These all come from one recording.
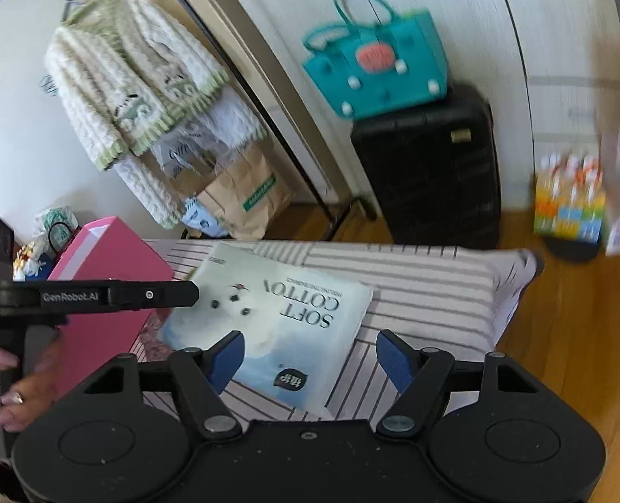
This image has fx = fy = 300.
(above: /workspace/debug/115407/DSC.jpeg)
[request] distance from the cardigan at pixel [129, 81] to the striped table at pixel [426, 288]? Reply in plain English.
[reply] 1.047 m
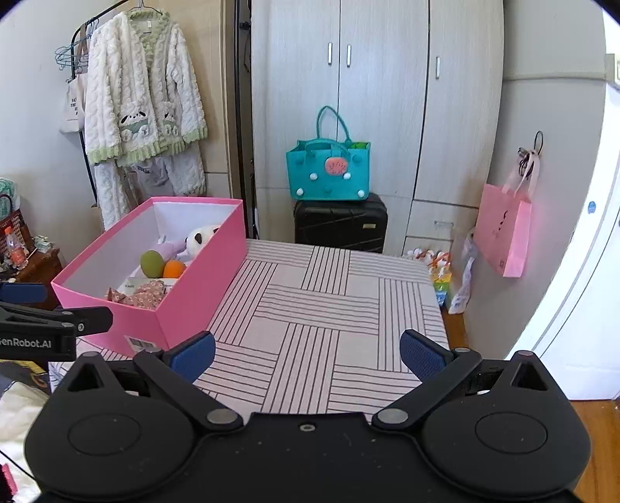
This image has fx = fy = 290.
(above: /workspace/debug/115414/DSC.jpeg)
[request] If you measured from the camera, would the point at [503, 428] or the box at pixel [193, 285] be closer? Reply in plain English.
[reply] The point at [503, 428] is nearer the lens.
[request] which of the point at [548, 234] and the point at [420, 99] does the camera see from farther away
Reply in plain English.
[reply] It would be the point at [420, 99].
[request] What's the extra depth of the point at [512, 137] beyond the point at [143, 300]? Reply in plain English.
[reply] The point at [512, 137] sits 0.506 m further back.
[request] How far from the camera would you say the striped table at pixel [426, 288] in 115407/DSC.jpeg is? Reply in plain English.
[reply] Approximately 0.190 m.
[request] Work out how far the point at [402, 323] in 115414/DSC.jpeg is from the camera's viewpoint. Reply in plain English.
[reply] About 0.409 m from the camera.
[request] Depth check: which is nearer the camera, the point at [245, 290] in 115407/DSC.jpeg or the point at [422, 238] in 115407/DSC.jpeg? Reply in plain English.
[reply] The point at [245, 290] in 115407/DSC.jpeg is nearer.
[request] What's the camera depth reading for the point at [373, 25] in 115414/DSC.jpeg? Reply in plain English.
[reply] The depth is 0.784 m.
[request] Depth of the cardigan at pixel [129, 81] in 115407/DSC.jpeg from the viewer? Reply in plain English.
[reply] Somewhere near 0.747 m.
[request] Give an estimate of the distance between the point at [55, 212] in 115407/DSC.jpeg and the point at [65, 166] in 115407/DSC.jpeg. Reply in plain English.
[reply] About 0.253 m.
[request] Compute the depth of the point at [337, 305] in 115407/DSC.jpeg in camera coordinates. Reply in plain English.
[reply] It's about 0.187 m away.
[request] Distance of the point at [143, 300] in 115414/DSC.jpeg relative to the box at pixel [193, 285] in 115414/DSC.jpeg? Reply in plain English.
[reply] I'd say 0.081 m.
